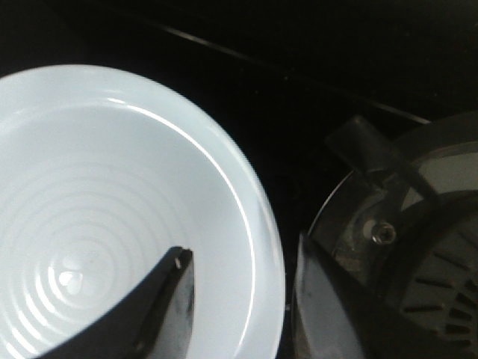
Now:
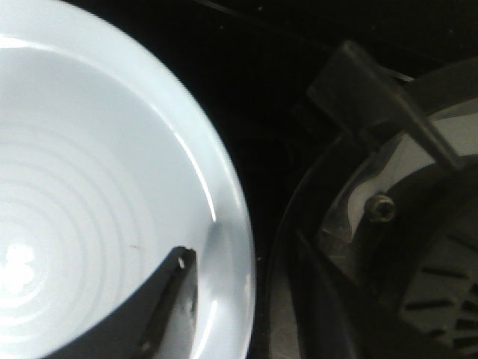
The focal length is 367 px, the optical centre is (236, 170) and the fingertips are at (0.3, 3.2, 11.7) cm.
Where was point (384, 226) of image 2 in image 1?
[388, 247]
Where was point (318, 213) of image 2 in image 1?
[334, 236]
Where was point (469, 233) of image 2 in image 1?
[451, 252]
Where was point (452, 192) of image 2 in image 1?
[438, 220]
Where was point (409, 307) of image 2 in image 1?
[407, 309]
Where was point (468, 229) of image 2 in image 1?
[450, 249]
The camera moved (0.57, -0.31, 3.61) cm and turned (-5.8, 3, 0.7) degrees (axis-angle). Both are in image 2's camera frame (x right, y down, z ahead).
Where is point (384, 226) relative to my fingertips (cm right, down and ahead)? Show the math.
Same point in image 1: (388, 247)
Lens distortion: small
Corrected for the turn = (388, 247) rotated by (5.8, -3, -0.7) degrees = (364, 206)
Parallax in x = 364 - 384 = -20 px
Pixels from centre = 364 - 236 = 128 px
Depth = (focal length * move right - pixels from centre * move ahead) / parallax = (367 * 0.57 - 128 * 3.61) / (-20) = (209.19 - 462.08) / (-20) = -252.89 / (-20) = 12.6 cm
Right of the camera = (x - centre x) * depth / focal length = (384 - 236) * 12.6 / 367 = 5.1 cm
Down from the camera = (y - centre y) * depth / focal length = (226 - 170) * 12.6 / 367 = 1.9 cm
From the fingertips = (right, down, depth) - fingertips = (5.1, 1.9, 12.6) - (0.3, 3.2, 11.7) = (4.8, -1.3, 0.9) cm
Between the fingers? maybe
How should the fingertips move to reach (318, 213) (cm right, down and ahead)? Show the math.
Same point in image 1: (334, 236)
Lens distortion: small
Corrected for the turn = (334, 236) rotated by (5.8, -3, -0.7) degrees = (313, 197)
Parallax in y = 197 - 213 = -16 px
Pixels from centre = 197 - 170 = 27 px
Depth = (focal length * move down - pixels from centre * move ahead) / parallax = (367 * (-0.31) - 27 * 3.61) / (-16) = (-113.77 - 97.47) / (-16) = -211.24 / (-16) = 13.2 cm
Right of the camera = (x - centre x) * depth / focal length = (318 - 236) * 13.2 / 367 = 2.9 cm
Down from the camera = (y - centre y) * depth / focal length = (213 - 170) * 13.2 / 367 = 1.5 cm
From the fingertips = (right, down, depth) - fingertips = (2.9, 1.5, 13.2) - (0.3, 3.2, 11.7) = (2.6, -1.7, 1.5) cm
Between the fingers? no
